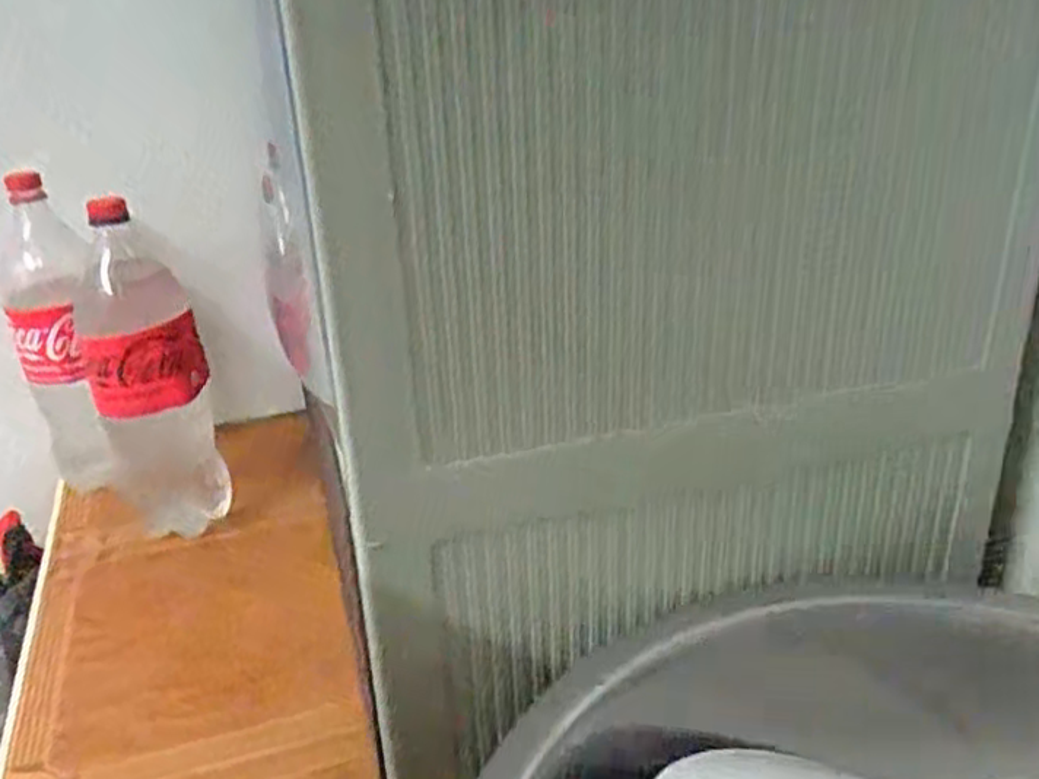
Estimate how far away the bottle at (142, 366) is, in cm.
80.1
